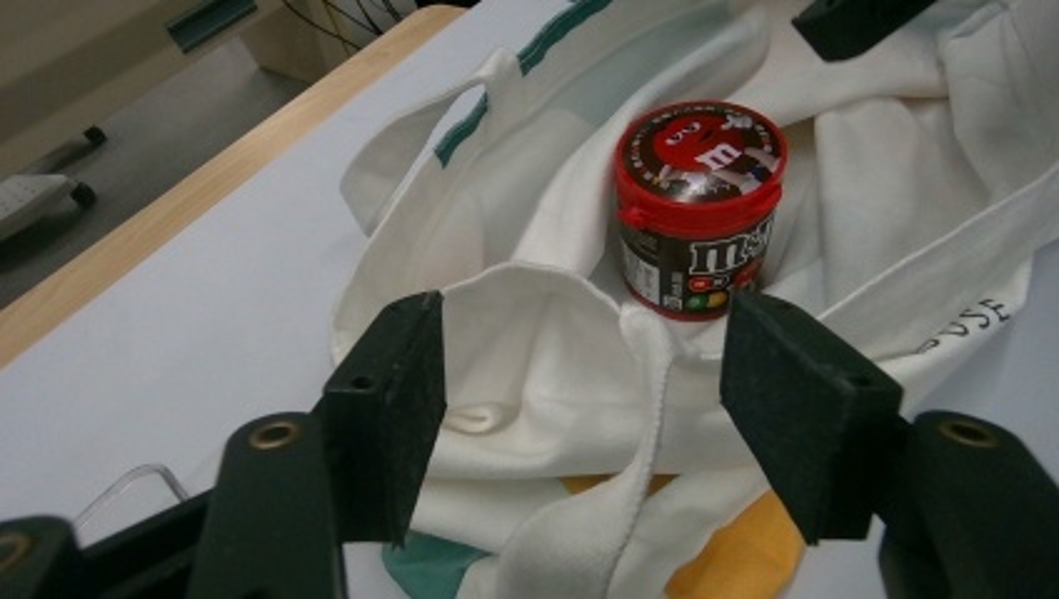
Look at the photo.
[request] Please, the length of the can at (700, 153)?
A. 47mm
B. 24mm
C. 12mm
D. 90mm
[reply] D.
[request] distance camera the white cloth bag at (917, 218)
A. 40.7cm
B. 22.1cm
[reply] B.
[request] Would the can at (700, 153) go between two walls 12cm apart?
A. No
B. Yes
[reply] B.
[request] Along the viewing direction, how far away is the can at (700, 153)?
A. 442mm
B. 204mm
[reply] B.
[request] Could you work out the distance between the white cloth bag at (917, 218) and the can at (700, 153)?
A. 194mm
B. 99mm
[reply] B.
